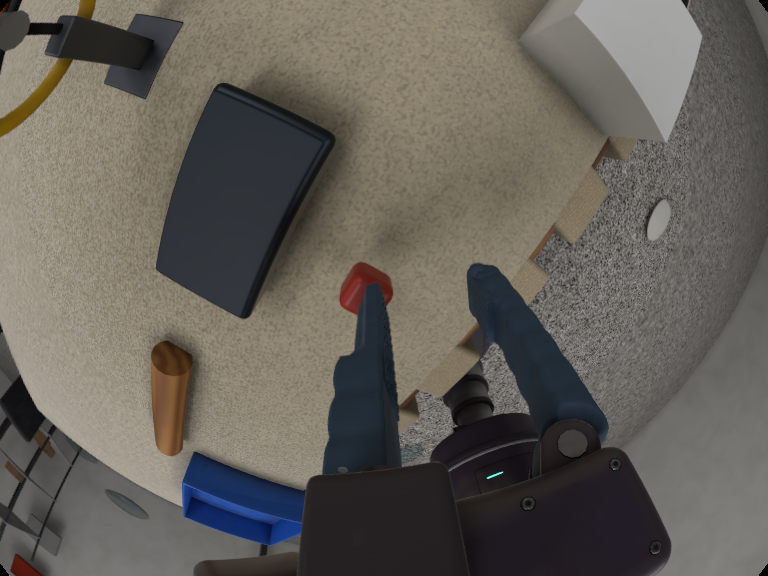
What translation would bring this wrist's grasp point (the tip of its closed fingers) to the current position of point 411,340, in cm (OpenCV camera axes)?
(3.0, 4.9, 11.8)

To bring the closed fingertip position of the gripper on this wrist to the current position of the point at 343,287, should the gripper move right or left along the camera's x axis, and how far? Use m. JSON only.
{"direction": "left", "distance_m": 0.032}

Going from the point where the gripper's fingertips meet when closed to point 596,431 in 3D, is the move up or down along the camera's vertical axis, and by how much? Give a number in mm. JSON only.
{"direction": "down", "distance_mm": 39}

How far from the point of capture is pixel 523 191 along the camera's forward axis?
9.81 inches

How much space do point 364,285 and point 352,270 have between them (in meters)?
0.021

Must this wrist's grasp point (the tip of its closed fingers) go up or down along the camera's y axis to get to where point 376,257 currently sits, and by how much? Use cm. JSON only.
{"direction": "up", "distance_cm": 4.0}

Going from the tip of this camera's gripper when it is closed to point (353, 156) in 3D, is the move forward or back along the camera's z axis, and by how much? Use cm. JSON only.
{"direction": "forward", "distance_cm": 2.4}

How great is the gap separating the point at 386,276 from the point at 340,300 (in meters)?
0.041

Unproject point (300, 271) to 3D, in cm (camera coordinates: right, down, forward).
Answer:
(-8.3, -1.6, 27.4)

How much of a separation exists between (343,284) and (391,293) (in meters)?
0.040

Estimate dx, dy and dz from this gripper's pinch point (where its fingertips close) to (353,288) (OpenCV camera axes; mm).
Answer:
(-23, -10, -1)

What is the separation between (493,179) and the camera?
0.243m

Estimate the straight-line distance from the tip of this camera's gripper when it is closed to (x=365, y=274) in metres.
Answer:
0.025

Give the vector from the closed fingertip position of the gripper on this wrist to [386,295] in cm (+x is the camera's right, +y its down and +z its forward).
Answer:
(0.1, -0.5, 0.3)

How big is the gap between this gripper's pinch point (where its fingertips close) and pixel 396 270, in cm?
8.3

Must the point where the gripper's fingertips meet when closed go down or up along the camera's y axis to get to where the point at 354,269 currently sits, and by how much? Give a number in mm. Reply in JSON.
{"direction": "up", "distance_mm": 25}

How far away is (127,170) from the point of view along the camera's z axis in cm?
20.2

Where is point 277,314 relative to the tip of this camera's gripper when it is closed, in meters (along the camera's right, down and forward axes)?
(-0.117, 0.018, 0.091)

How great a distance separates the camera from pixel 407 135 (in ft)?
0.728

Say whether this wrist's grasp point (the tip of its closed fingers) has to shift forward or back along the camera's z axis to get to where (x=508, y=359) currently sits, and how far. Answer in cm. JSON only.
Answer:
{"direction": "back", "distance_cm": 6.4}
